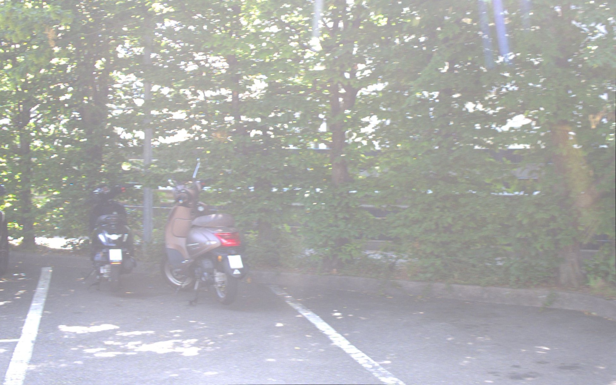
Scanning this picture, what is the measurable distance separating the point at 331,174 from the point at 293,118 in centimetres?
106

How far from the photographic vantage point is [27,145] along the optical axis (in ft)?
48.7

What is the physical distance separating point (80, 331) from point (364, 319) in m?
2.46

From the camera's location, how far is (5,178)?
14585 millimetres

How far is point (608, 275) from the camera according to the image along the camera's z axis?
10.2m

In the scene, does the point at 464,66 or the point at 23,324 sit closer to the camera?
the point at 23,324

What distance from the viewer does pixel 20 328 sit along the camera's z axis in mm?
9436

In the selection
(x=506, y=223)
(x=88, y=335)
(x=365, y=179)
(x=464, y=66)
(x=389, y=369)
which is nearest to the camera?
(x=389, y=369)

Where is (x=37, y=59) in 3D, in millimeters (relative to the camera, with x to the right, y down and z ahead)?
(-3102, -1483, 12716)

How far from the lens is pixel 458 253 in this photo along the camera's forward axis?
1101 centimetres

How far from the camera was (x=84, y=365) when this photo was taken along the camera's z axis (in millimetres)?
7880

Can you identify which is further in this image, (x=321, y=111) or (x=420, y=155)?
(x=321, y=111)

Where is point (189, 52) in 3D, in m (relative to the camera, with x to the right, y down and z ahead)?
(-1.41, -1.63, 13.27)

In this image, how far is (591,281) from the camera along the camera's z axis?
10.3 m

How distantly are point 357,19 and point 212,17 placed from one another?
5.82 ft

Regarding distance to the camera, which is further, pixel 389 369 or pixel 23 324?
pixel 23 324

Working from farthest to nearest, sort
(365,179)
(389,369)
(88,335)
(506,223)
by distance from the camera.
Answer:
(365,179) > (506,223) > (88,335) > (389,369)

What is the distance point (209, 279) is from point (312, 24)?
12.3 feet

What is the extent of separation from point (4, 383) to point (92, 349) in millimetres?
1226

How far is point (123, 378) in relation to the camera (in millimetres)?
7343

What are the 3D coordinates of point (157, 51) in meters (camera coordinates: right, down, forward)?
(-1.82, -1.67, 13.45)

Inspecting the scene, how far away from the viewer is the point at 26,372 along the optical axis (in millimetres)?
7655

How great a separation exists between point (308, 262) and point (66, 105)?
141 inches
